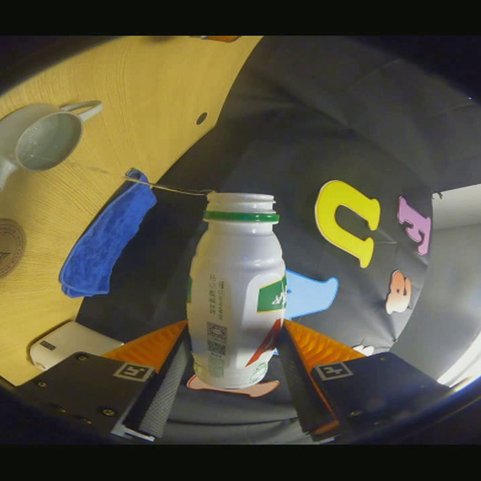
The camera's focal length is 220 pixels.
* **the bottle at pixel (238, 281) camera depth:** 0.101 m
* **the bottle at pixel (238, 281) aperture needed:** 0.052 m
